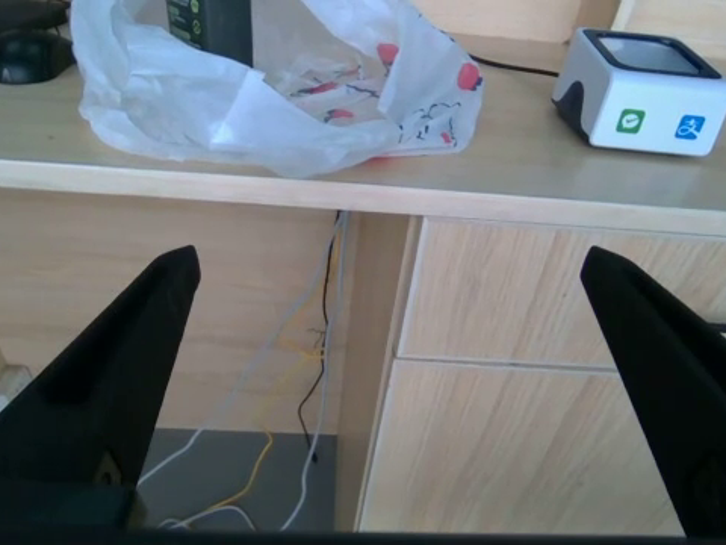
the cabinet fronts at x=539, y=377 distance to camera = 42.2 cm.
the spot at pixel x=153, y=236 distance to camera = 87.1 cm.
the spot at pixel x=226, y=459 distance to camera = 113.8 cm.
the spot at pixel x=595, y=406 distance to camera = 45.0 cm.
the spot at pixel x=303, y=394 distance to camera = 111.5 cm.
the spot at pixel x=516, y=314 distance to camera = 37.3 cm.
